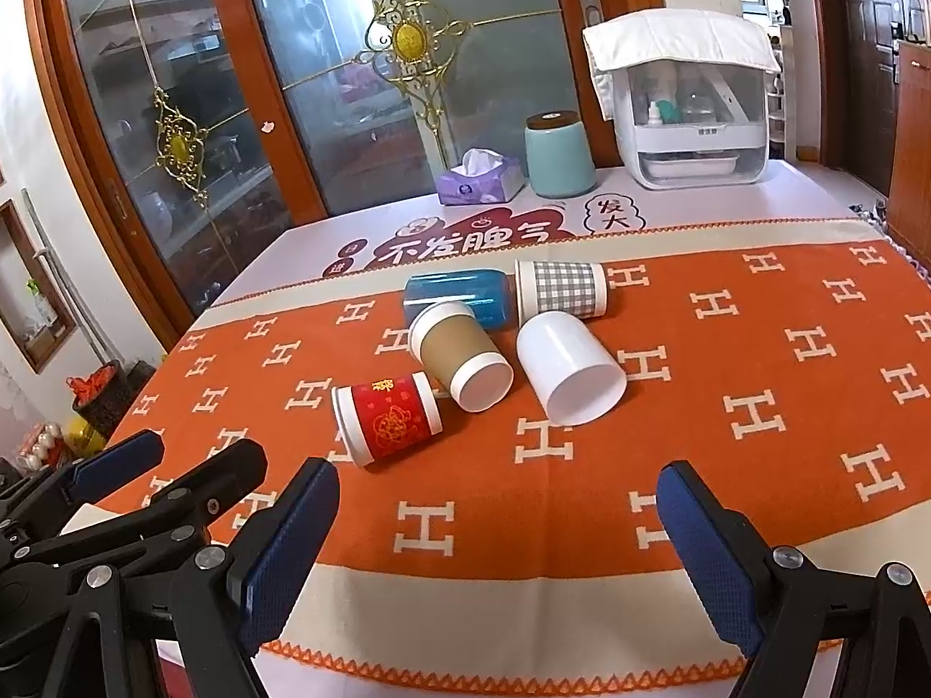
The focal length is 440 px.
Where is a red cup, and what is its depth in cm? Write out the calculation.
Pixel: (388, 416)
Opposite edges: (340, 430), (434, 399)
Apparent size = √((434 - 340)² + (430 - 399)²) = 99 px
Actual size ≈ 8.3 cm
Depth = focal length · actual size / apparent size = 440 · 8.3 / 99 = 36.9 cm
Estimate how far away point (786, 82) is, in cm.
246.0
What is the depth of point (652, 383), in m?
0.384
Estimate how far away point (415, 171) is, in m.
0.956
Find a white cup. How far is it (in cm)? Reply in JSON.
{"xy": [576, 380], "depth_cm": 33.9}
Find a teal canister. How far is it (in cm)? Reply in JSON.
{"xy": [560, 166], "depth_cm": 71.5}
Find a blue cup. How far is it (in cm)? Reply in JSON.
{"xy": [484, 289], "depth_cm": 46.1}
